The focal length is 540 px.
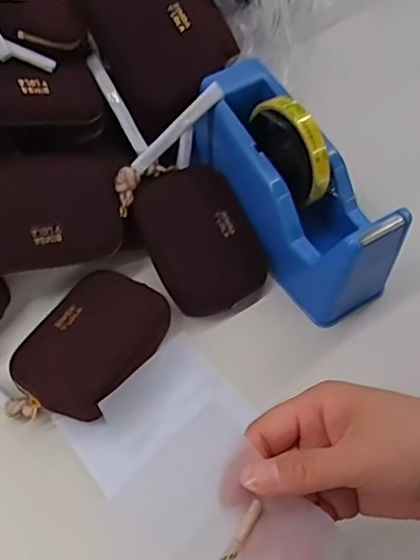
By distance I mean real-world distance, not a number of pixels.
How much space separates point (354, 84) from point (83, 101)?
0.595 meters

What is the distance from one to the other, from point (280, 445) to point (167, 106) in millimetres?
291

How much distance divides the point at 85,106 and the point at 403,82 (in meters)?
0.577

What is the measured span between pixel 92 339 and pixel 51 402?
0.173ft

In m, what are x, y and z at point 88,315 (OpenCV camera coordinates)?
(-0.089, 0.026, 0.397)

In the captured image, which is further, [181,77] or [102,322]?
[181,77]

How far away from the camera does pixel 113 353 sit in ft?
1.248

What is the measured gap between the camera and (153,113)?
450 mm

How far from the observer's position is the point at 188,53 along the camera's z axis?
0.456 meters

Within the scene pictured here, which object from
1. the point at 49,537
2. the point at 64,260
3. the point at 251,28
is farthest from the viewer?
the point at 251,28

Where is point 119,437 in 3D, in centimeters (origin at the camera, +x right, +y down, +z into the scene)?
(-6.4, 11.1, 37.2)

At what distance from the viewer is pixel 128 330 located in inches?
15.29

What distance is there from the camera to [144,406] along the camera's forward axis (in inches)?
15.03

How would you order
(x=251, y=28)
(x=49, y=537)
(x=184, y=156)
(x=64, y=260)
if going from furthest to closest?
(x=251, y=28), (x=184, y=156), (x=64, y=260), (x=49, y=537)

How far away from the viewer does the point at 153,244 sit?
429 mm

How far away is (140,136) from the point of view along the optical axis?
0.460 m

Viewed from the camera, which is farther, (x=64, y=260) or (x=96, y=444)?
(x=64, y=260)

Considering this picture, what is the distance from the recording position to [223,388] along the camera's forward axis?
0.390 metres

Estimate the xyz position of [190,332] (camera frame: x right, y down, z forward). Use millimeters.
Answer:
(-15, 41, 417)

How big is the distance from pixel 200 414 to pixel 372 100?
0.691m

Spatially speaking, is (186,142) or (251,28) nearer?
(186,142)

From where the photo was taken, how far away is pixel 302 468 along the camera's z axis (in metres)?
0.248

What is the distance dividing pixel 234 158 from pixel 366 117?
21.29 inches
